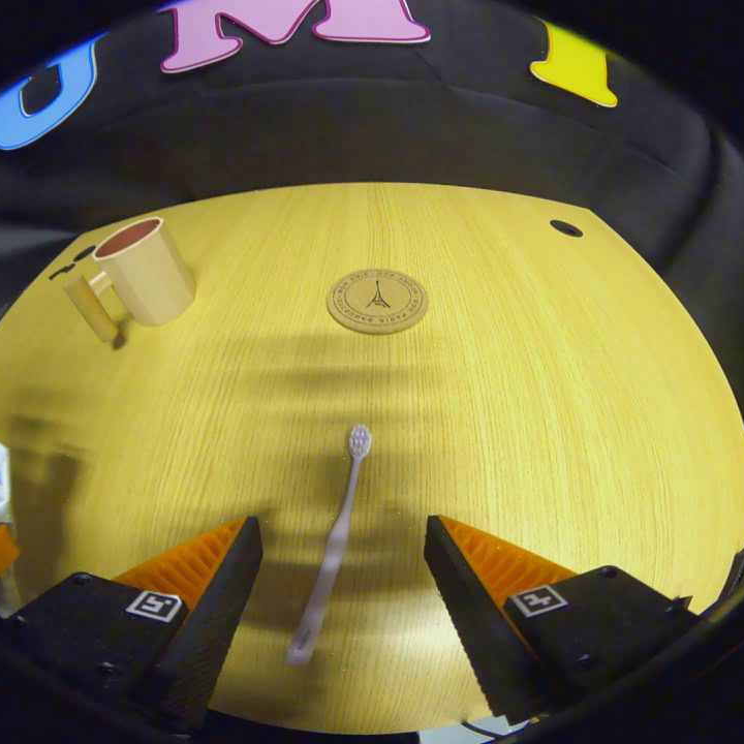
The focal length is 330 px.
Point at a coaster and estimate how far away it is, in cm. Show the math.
Location: (378, 296)
Edge pixels: (328, 301), (428, 301)
Size in the image = 428 - 328 = 100 px
Actual size ≈ 9.1 cm
Distance = focal length · actual size / size in the image = 330 · 9.1 / 100 = 30.0 cm
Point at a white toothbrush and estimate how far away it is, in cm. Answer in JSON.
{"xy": [360, 437], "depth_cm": 21.1}
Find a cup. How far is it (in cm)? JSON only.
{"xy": [144, 270], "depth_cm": 25.4}
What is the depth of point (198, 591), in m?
0.082
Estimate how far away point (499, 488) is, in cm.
17.9
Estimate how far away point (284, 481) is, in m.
0.201
